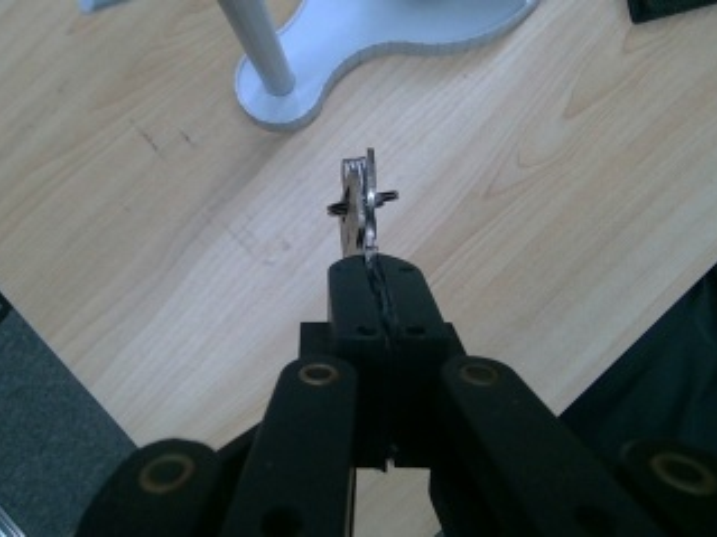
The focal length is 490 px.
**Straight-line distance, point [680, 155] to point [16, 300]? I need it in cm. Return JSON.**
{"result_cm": 44.5}

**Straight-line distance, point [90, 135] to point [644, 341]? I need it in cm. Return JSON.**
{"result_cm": 41.4}

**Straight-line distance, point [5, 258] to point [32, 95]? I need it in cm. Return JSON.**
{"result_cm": 11.6}

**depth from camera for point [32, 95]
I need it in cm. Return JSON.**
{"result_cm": 32.1}

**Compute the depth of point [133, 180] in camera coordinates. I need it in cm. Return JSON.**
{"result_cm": 31.8}

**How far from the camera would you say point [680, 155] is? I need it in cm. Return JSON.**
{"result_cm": 31.7}

